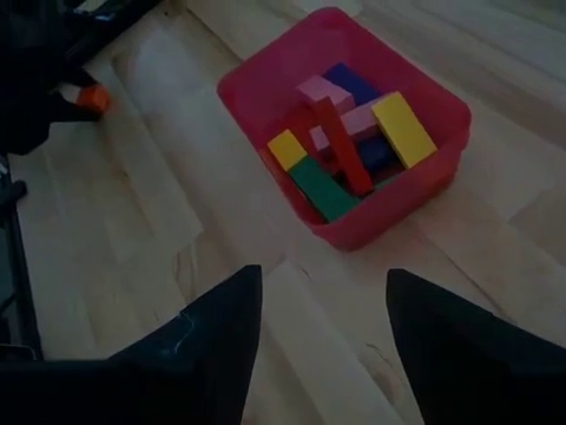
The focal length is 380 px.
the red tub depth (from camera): 0.35 m
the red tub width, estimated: 0.14 m
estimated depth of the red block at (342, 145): 0.28 m
